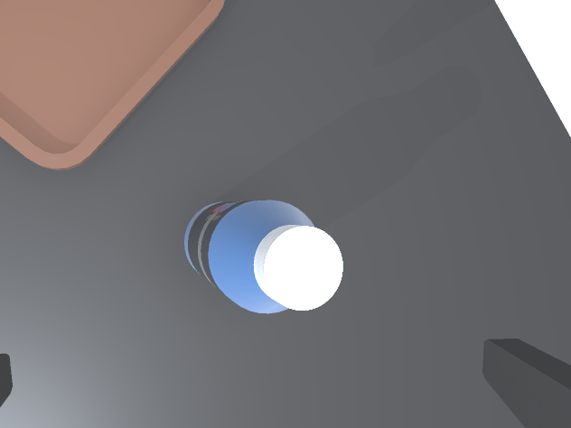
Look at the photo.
### i need the depth for the spot at pixel (14, 190)
Reply in plain English.
Depth: 25.4 cm.

### Distance between the spot at pixel (335, 133) and the bottle at pixel (264, 255) please
Reply in plain English.
Around 16.9 cm.

### How far does the camera sit from the spot at pixel (173, 330)? Reply in plain English.
Its depth is about 28.5 cm.

### Distance of the spot at pixel (383, 411) from the lens? Reply in plain English.
Around 33.4 cm.

### How much distance separates the camera from the bottle at pixel (264, 255)? Reply in plain English.
About 16.9 cm from the camera.

